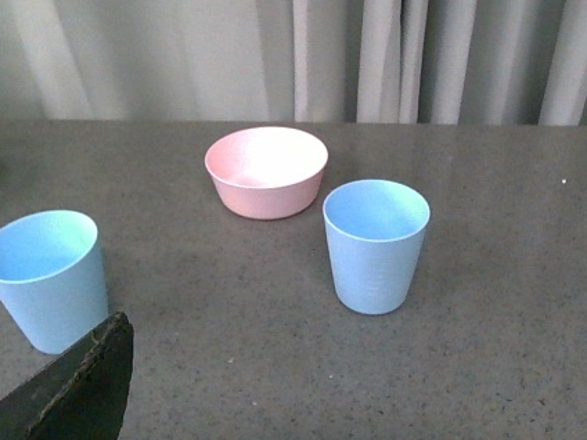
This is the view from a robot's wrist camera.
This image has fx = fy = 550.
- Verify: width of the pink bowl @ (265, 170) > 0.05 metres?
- Yes.
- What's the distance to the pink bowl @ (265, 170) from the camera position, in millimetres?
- Depth: 593 millimetres.
